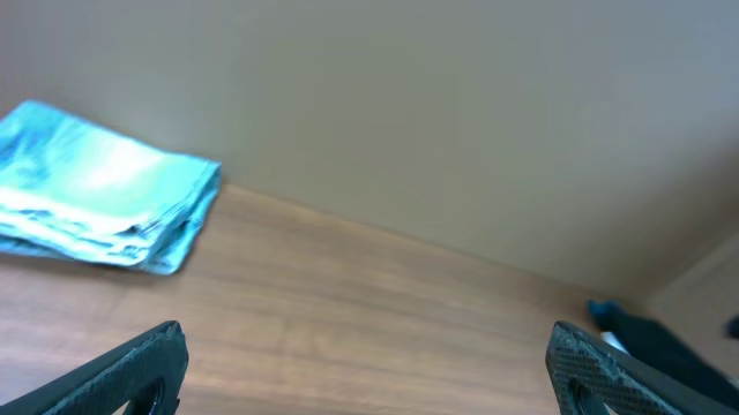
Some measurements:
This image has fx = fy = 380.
(1) Between the surface at <609, 73> and the surface at <555, 341>, what's the distance?
Solution: 64.5 centimeters
(2) Between the surface at <493, 197> and the surface at <328, 375>, what's the distance?
Solution: 45.2 centimeters
(3) Between the surface at <36, 336> and the surface at <521, 34>, what's the distance?
Solution: 65.5 centimeters
(4) Which sits closer to the camera, the surface at <521, 34> or the surface at <328, 375>, in this frame?
Solution: the surface at <328, 375>
(5) Work out how far the surface at <143, 143> is from the camera's viewpoint.
Solution: 57.0 centimeters
(6) Note to self: check how much farther the surface at <609, 73> is from the camera than the surface at <36, 336>.
Solution: 28.6 centimeters
(7) What is the depth value of the surface at <555, 341>?
Solution: 9.2 centimeters
